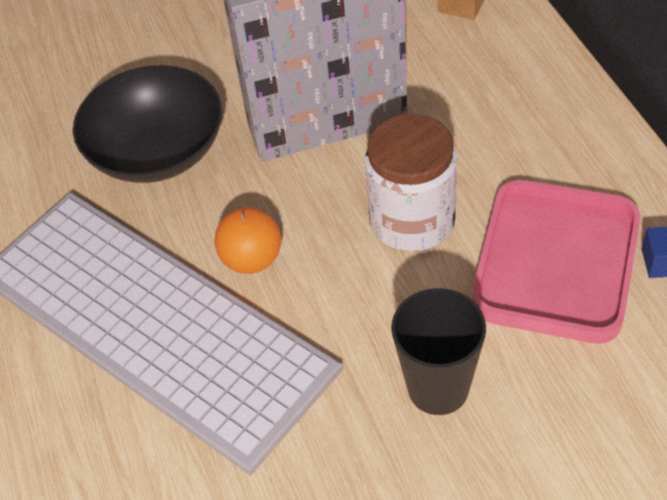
Taking depth into account, the cube seen at <666, 251> and the bowl seen at <148, 123> are 22.0 inches apart.
Of the bowl seen at <148, 123> and the cube seen at <666, 251>, the one with the larger depth is the bowl.
As far as I can tell, the cup seen at <438, 340> is 38.5 inches from the camera.
Along the camera's viewing axis, the surface at <446, 184> is 40.0 inches out.
Seen from the camera, the jar seen at <411, 182> lies at a depth of 39.3 inches.
